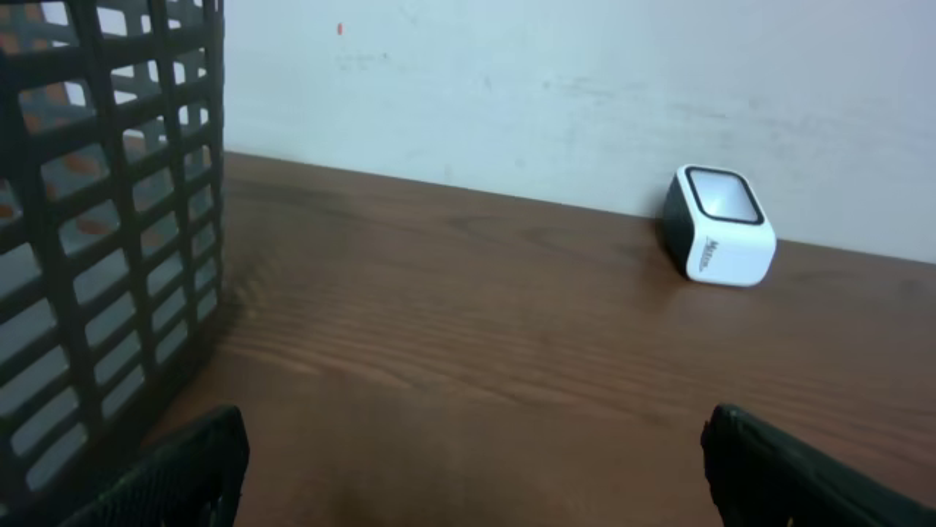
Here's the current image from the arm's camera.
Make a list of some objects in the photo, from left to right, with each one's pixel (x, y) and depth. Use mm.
- dark plastic basket: [111, 110]; 177 mm
- white and black box: [715, 229]; 467 mm

